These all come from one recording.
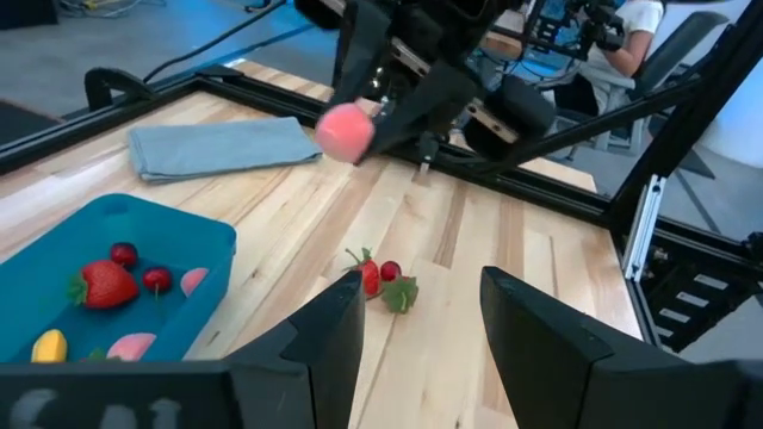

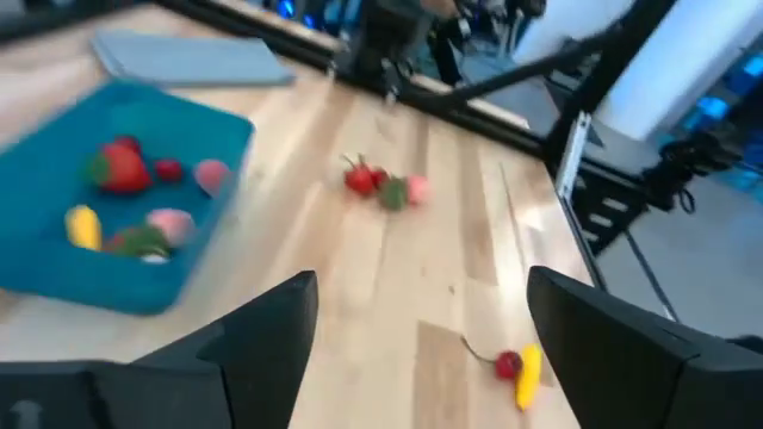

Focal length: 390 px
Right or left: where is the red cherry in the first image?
left
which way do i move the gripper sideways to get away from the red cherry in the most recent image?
left
